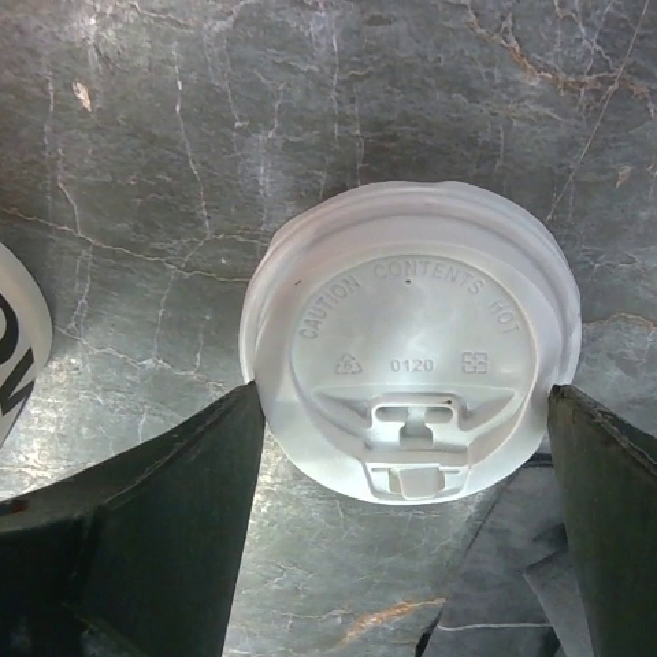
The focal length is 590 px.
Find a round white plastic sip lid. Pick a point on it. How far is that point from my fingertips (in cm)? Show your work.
Where the fingertips would meet: pixel (405, 397), depth ≈ 15.0 cm
Round white plastic sip lid: pixel (409, 344), depth ≈ 13.7 cm
Ahead = object depth − fingertip depth = 13.7 − 15.0 = -1.3 cm
Right of the fingertips ≈ 0.1 cm
Down from the fingertips ≈ -1.4 cm
Straight-line distance = √(ahead² + right² + down²) = √((-1.3)² + 0.1² + (-1.4)²) = 1.9 cm
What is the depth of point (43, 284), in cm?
14.6
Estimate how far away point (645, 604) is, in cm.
8.9
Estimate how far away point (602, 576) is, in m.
0.108
